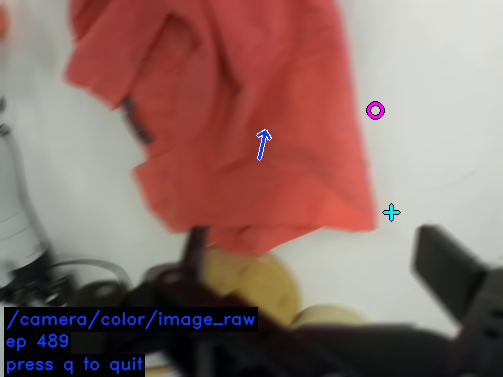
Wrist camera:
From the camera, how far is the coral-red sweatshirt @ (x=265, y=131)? The coral-red sweatshirt @ (x=265, y=131) appears at a camera distance of 402 millimeters.
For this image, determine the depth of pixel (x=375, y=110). The camera sees pixel (x=375, y=110) at a depth of 383 millimeters.
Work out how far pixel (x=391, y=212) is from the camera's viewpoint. Pixel (x=391, y=212) sits 432 millimeters from the camera.
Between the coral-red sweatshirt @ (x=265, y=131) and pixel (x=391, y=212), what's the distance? The distance from the coral-red sweatshirt @ (x=265, y=131) to pixel (x=391, y=212) is 167 millimeters.
